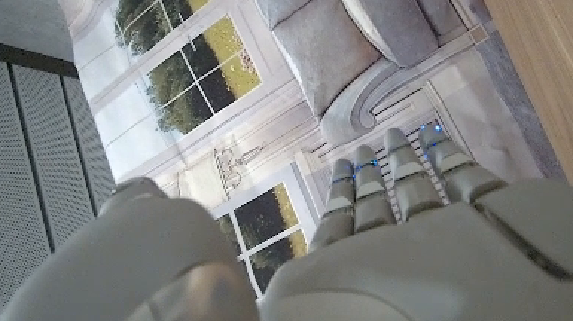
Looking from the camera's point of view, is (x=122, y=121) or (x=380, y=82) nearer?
(x=380, y=82)

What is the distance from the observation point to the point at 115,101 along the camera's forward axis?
0.806m

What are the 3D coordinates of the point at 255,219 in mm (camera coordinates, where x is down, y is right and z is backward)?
(107, -58, -684)

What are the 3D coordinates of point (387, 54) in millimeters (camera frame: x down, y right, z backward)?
(-183, 191, -591)

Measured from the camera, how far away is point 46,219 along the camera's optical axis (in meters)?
1.448

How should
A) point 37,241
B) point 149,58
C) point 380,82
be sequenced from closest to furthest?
point 380,82, point 149,58, point 37,241

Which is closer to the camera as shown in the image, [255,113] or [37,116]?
[255,113]

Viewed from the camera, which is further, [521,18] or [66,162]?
[66,162]

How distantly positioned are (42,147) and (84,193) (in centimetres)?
24.7

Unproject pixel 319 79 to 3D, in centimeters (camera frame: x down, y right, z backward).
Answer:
(-14.9, 6.9, -64.9)

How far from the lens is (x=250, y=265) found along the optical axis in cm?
67.9

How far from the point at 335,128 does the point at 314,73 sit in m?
0.112

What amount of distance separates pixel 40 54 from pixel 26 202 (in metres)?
0.743

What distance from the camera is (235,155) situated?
717mm

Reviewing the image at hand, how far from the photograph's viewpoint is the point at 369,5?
59.6 cm

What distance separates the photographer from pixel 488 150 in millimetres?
532

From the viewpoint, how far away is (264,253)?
669mm

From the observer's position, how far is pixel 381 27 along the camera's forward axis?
23.35 inches

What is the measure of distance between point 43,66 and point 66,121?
27.0 cm

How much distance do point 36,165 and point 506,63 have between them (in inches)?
67.44

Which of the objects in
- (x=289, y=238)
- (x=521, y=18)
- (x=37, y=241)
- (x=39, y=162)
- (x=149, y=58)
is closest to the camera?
(x=521, y=18)

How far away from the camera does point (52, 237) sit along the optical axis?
1439 mm

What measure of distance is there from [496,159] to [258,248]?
18.22 inches
